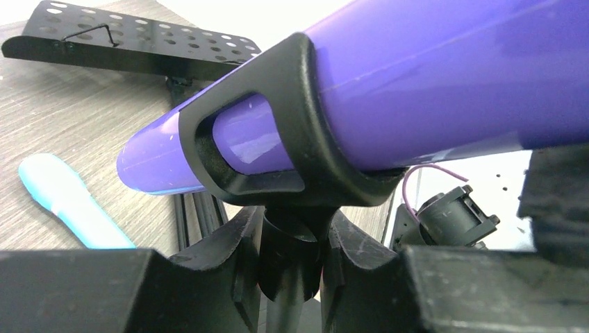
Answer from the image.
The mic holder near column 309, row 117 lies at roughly 6.1 cm from the camera.
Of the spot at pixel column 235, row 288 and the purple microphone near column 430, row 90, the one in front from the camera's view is the purple microphone near column 430, row 90.
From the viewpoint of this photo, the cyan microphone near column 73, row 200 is 31.0 cm away.
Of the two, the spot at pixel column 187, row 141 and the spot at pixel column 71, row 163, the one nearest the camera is the spot at pixel column 187, row 141.
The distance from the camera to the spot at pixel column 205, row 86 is 52.8 cm.
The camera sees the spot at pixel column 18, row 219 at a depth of 31.2 cm.
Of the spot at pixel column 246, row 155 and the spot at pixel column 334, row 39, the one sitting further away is the spot at pixel column 246, row 155.
